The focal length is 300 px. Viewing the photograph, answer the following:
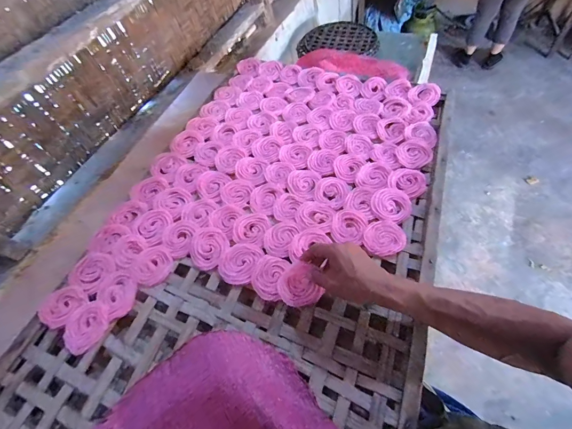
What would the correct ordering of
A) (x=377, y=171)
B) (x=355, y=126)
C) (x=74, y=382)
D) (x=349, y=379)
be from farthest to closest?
(x=355, y=126) → (x=377, y=171) → (x=74, y=382) → (x=349, y=379)

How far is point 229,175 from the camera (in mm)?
647

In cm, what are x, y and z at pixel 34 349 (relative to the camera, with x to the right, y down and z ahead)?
(-39.2, 21.0, 50.7)

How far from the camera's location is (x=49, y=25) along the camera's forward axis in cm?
72.1

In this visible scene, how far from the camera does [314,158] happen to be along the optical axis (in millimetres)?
656

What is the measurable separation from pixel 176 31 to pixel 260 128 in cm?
60.1

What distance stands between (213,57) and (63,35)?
48.5 cm

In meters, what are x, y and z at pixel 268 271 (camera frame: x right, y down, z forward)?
(-0.027, 0.095, 0.514)

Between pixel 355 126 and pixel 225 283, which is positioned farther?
pixel 355 126

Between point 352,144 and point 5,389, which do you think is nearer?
point 5,389

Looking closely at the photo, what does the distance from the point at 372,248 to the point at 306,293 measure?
0.454ft

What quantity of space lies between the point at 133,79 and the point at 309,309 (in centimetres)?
86.4

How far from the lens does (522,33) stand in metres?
1.980

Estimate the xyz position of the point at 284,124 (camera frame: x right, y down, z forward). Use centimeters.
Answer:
(-0.2, -22.3, 72.5)

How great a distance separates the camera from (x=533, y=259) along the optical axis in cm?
133.8

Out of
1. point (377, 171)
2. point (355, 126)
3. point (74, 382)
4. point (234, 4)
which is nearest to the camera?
point (74, 382)

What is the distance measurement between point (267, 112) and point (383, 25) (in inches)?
84.61

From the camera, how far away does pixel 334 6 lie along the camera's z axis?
6.316 ft

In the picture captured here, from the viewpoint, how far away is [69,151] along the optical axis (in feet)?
2.728

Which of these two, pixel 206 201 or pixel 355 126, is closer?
pixel 206 201

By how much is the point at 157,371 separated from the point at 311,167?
1.476 feet

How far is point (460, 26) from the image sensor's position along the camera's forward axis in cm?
211.6

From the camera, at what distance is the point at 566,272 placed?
4.209 feet
